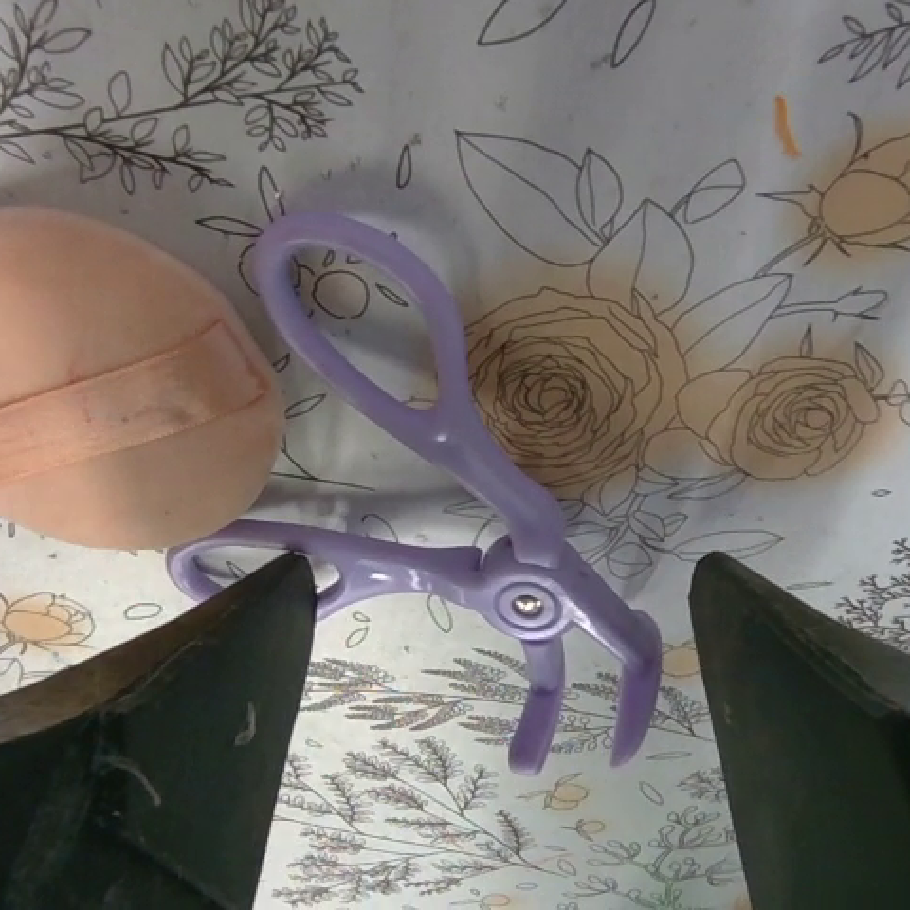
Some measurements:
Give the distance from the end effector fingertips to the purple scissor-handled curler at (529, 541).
2.1 centimetres.

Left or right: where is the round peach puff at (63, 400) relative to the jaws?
Left.

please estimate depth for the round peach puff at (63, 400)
11.7 centimetres.

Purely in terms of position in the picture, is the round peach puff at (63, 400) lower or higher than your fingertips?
Higher.

